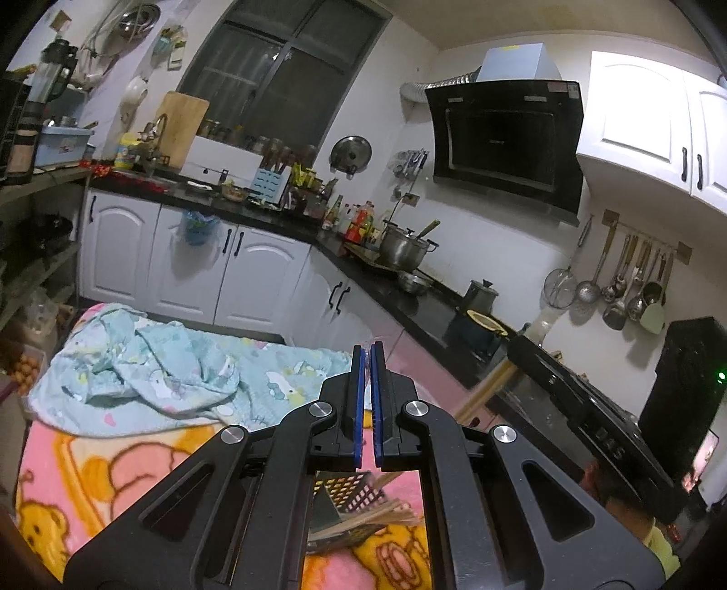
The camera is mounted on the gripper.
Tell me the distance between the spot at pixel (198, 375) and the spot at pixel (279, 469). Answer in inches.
Straight line: 17.8 in.
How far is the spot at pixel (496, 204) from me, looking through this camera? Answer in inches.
I'd say 49.0 in.
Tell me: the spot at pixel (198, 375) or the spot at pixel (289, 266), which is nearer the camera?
The spot at pixel (198, 375) is closer to the camera.
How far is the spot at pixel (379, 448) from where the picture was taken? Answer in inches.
The camera is 2.7 in from the spot at pixel (379, 448).
